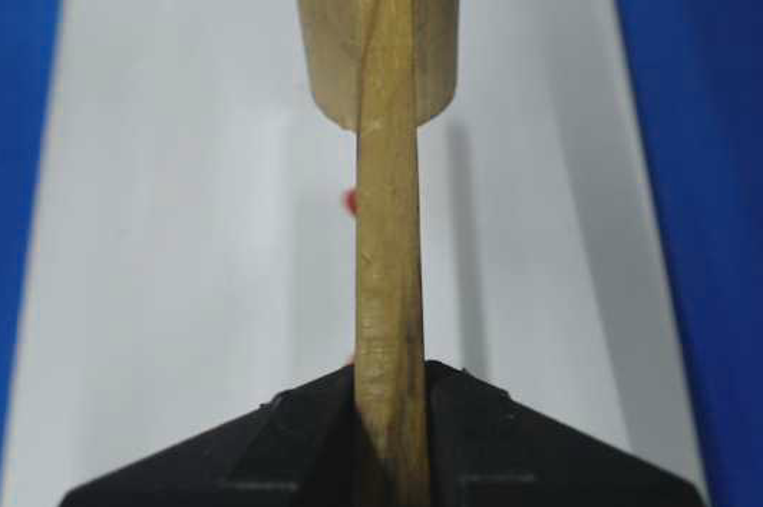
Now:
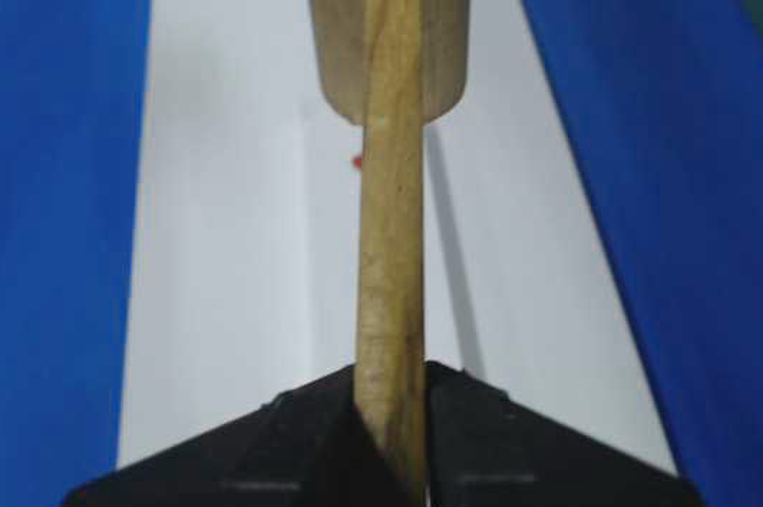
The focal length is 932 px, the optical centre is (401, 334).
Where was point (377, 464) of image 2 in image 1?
moved
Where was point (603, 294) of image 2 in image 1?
[667, 413]
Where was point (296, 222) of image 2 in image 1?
[251, 279]
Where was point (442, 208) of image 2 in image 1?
[456, 264]
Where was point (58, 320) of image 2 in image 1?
out of view
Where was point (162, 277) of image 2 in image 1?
[57, 368]
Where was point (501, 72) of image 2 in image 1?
[548, 33]
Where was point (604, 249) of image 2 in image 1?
[671, 332]
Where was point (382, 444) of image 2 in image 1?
moved
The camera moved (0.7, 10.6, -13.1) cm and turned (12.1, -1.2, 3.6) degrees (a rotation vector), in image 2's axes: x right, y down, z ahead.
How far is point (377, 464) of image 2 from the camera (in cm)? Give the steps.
Same point in image 1: it moved, so can't triangulate
Depth ≈ 13.0 cm
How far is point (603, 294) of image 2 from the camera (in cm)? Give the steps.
Same point in image 1: (667, 413)
Lens distortion: small
Corrected for the turn = (667, 413) rotated by (-12.1, 1.2, -3.6) degrees = (710, 600)
Shift in y = 600 - 294 = 306 px
Pixels from centre = 600 - 334 = 266 px
Depth = (focal length * move down - pixels from centre * move ahead) / shift = (932 * 10.6 - 266 * (-13.1)) / 306 = (9879.2 - (-3484.6)) / 306 = 13363.8 / 306 = 43.7 cm
